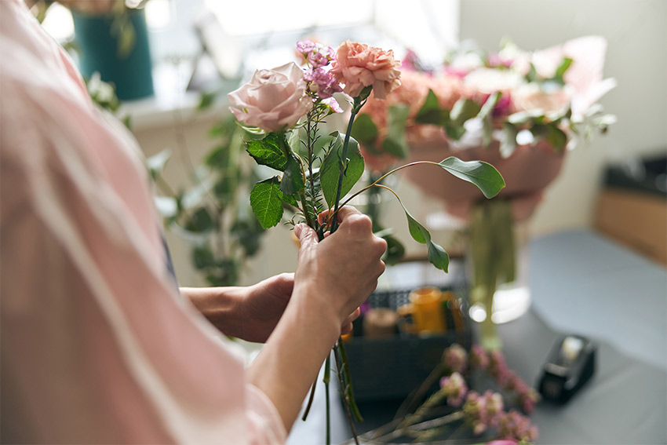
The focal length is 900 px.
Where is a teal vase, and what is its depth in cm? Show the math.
Location: (114, 53)
Edges: (75, 11), (151, 95)
Size in the image = sqrt((151 - 75)**2 + (95 - 11)**2) = 113 px
True size ~ 25.8 cm
Depth = focal length * true size / size in the image = 900 * 25.8 / 113 = 205.5 cm
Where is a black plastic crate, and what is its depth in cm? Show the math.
Location: (399, 353)
Edges: (353, 383), (466, 311)
Size in the image = sqrt((466 - 353)**2 + (383 - 311)**2) = 134 px
True size ~ 21.2 cm
Depth = focal length * true size / size in the image = 900 * 21.2 / 134 = 142.4 cm
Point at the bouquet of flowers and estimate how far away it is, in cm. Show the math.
Location: (491, 130)
Edges: (439, 198), (590, 36)
Size in the image = sqrt((590 - 439)**2 + (198 - 36)**2) = 221 px
True size ~ 35.5 cm
Depth = focal length * true size / size in the image = 900 * 35.5 / 221 = 144.6 cm
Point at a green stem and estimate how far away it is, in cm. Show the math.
Location: (344, 156)
Edges: (330, 231), (357, 98)
Size in the image = sqrt((357 - 330)**2 + (231 - 98)**2) = 136 px
True size ~ 13.8 cm
Depth = focal length * true size / size in the image = 900 * 13.8 / 136 = 91.3 cm
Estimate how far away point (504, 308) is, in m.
1.748
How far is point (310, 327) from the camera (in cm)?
86.5
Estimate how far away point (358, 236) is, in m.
0.904
